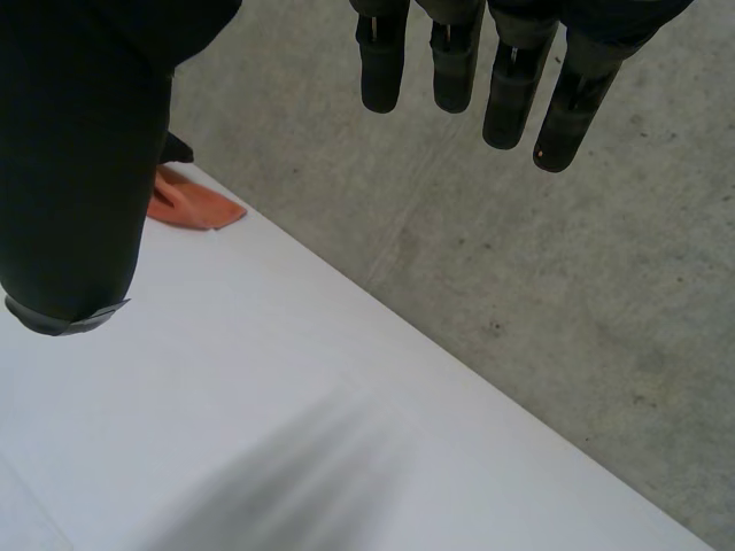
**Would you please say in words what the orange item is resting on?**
The orange item is resting on the white surface, close to its edge.

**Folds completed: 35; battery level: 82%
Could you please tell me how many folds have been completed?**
35 folds have been completed.

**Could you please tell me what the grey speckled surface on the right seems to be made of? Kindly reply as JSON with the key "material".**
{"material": "concrete"}

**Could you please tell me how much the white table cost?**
I'm sorry, but the price of the white table can't be told from the photo.

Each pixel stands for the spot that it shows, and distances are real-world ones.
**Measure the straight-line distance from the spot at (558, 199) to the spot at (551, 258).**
8 centimetres.

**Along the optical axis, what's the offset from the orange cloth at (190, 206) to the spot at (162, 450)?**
-29 centimetres.

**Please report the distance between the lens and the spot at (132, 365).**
34 centimetres.

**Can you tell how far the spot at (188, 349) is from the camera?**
38 centimetres.

